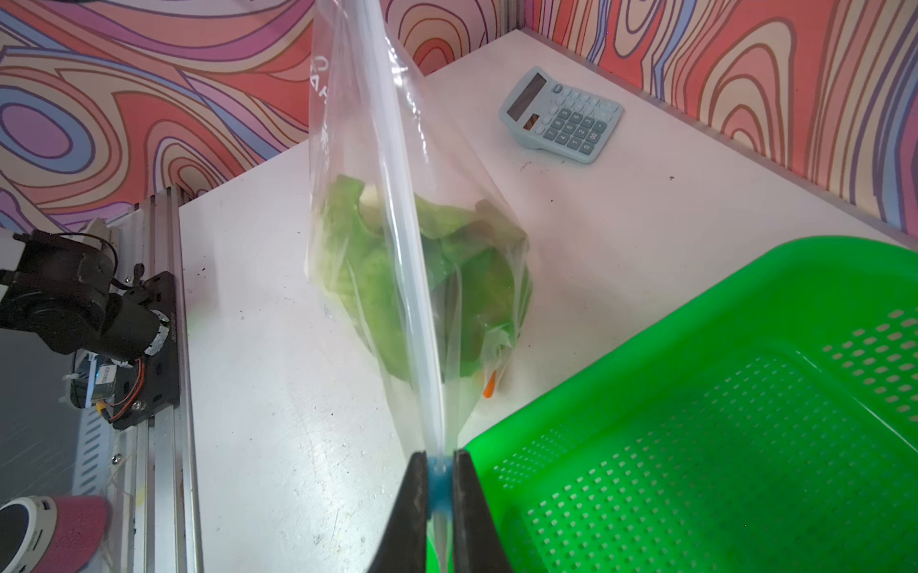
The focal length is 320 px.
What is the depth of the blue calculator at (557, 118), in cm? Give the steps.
Actual size ≈ 14.8 cm
Opposite edges: (508, 96), (606, 140)
Size in pixels = √((606 − 508)² + (140 − 96)²) = 107 px
Depth = focal length × actual size ÷ size in pixels = 320 × 14.8 ÷ 107 = 44.3 cm
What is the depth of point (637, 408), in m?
0.270
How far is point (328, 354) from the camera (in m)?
0.362
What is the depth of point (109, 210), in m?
0.563
